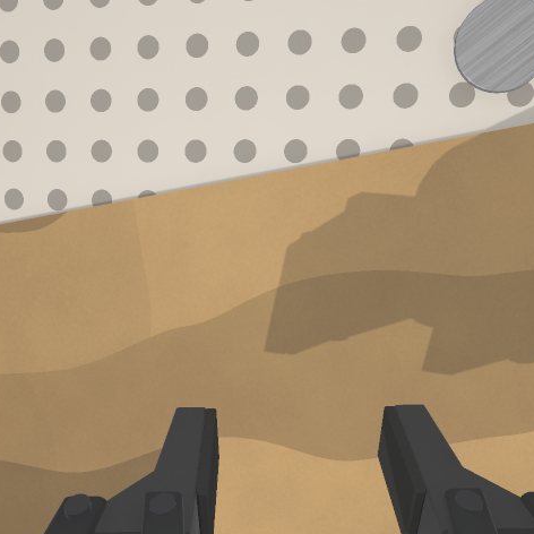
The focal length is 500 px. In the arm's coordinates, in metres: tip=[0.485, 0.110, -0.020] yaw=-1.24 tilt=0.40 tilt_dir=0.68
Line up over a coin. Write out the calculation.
Coin: at (502, 44)
Spot straight below the gripper: (304, 396)
Error right in the picture ≈ 0.051 m
Error up in the picture ≈ 0.093 m
Picture right, in the arm's axes = (cos(yaw), sin(yaw)) = (cos(-1.24), sin(-1.24)) = (0.325, -0.946)
Picture up, in the arm's axes = (-sin(yaw), cos(yaw)) = (0.946, 0.325)
Move = error right × picture right + error up × picture up = 0.051 × (0.325, -0.946) + 0.093 × (0.946, 0.325) = (0.105, -0.018) m
Target = tip + move = (0.485, 0.110) + (0.105, -0.018) = (0.590, 0.092) m
Length of the move = √(0.105² + (-0.018)²) = 0.107 m
Lined up before moving (within 0.02 m)? 0.107 ≥ 0.02, so no
